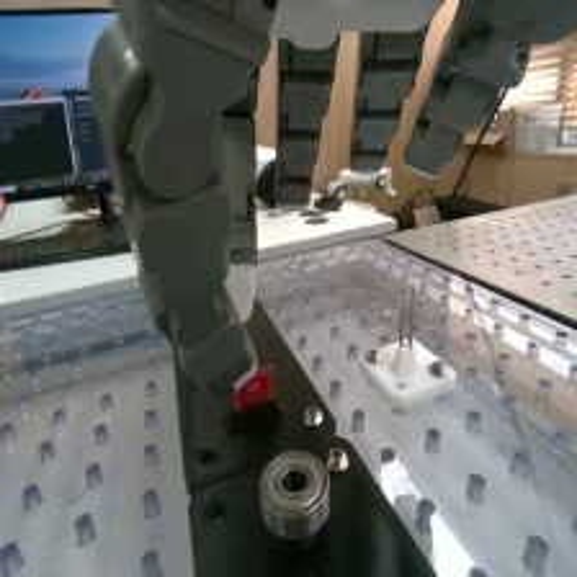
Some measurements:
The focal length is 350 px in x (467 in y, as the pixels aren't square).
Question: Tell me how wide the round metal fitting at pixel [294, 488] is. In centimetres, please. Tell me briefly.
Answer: About 2.1 centimeters.

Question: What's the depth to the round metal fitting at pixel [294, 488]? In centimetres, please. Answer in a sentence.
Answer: That's 12.0 centimeters.

